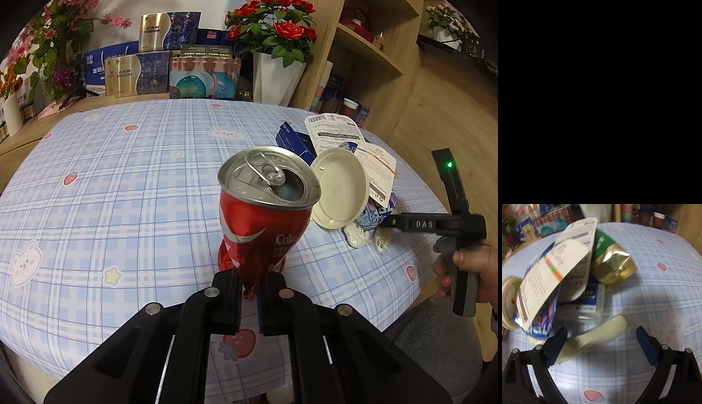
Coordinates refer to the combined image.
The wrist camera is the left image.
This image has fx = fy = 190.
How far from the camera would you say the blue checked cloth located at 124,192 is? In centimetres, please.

19.1 cm

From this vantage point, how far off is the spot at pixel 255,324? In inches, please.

5.1 in

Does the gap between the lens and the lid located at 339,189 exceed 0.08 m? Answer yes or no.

yes

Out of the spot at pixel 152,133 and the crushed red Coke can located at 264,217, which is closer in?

the crushed red Coke can located at 264,217

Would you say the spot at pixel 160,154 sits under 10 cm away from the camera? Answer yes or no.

no

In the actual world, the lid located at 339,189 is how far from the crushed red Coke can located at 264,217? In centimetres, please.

15.2 cm

